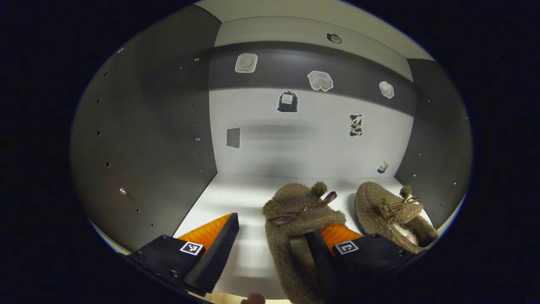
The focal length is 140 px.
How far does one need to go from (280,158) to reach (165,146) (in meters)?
0.220

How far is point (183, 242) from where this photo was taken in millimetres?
63

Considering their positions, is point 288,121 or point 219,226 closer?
point 219,226

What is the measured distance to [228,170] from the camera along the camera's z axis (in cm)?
30.1

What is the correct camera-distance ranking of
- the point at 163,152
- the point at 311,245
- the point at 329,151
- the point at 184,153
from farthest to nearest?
the point at 329,151 > the point at 184,153 > the point at 163,152 > the point at 311,245

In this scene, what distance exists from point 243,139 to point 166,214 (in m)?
0.212

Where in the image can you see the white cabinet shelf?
(236, 198)

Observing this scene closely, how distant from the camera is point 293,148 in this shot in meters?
0.275

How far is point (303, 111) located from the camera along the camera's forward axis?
23.5 cm

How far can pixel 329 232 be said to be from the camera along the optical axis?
9.5cm

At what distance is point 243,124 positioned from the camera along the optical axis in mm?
256

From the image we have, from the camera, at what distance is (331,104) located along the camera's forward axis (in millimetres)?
224

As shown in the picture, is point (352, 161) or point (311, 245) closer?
point (311, 245)

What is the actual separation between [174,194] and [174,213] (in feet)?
0.110

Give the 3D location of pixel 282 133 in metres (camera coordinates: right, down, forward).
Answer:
(0.023, -0.046, 0.261)

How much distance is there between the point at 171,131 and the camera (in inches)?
5.81

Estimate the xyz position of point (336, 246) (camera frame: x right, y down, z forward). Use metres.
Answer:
(0.046, 0.073, 0.065)

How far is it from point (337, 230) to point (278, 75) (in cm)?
26.9
